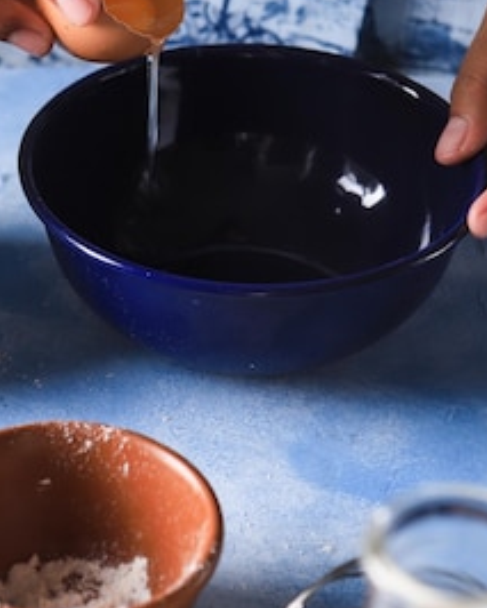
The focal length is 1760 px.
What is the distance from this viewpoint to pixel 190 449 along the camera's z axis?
91cm

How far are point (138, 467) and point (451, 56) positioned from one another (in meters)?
0.65

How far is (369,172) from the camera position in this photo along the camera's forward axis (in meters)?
1.08

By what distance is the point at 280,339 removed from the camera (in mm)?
899

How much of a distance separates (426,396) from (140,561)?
0.73 ft

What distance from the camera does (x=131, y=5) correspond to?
1.01 metres

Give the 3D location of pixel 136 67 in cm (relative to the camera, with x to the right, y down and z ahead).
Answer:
(-6, -14, 105)

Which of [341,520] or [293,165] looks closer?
[341,520]

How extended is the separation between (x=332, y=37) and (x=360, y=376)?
43cm

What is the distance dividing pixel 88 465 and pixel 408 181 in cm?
33

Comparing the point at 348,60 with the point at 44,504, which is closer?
the point at 44,504

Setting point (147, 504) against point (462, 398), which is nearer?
point (147, 504)

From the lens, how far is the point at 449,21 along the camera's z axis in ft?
4.41

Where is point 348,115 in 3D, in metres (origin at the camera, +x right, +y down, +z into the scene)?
(0.06, -0.12, 1.08)

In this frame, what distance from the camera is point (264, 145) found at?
1094 mm

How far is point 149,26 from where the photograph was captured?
1000 millimetres

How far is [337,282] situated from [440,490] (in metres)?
0.34

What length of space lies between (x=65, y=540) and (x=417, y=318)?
30 centimetres

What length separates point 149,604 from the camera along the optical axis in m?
0.71

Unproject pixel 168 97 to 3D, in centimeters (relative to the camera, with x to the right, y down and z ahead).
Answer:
(-5, -13, 108)

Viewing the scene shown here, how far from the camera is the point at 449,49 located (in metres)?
1.36
